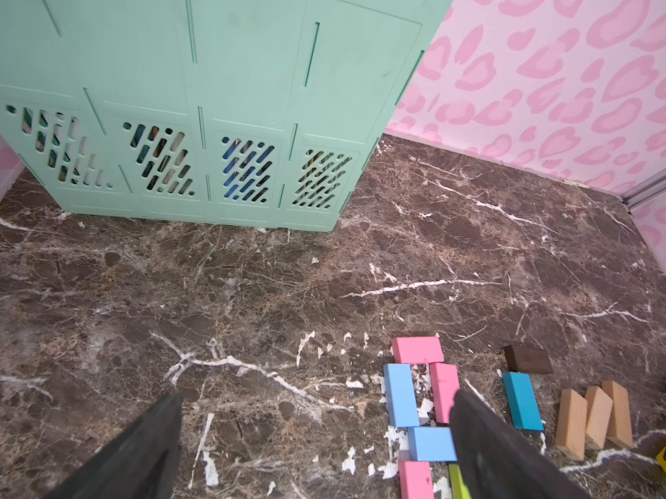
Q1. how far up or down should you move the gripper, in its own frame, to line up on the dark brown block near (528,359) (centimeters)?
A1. Down by 21.6 cm

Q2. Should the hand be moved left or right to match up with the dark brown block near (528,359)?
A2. Right

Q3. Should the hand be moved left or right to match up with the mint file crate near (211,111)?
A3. Left

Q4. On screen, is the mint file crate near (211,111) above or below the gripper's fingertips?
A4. Above

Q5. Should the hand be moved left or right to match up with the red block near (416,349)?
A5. Right

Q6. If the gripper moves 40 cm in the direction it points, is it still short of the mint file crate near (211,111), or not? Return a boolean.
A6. False

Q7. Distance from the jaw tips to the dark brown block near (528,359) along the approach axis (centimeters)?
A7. Approximately 21.9 cm

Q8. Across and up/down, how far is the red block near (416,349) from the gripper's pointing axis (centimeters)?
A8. Right by 12.1 cm / down by 16.9 cm

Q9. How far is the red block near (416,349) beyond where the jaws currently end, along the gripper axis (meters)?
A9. Approximately 0.191 m

